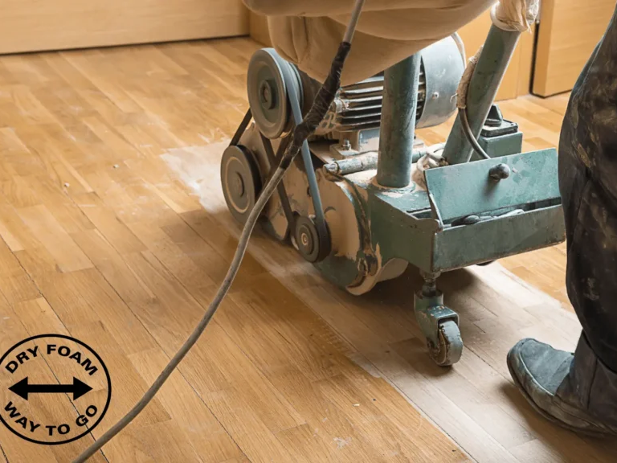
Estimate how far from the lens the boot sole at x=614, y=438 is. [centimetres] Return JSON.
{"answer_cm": 184}
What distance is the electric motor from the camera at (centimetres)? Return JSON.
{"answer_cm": 214}
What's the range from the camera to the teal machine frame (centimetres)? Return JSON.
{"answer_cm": 205}
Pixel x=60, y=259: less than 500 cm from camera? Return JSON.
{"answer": true}
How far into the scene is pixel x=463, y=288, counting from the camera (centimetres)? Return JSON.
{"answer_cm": 220}
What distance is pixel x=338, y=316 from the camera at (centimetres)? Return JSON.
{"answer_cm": 212}
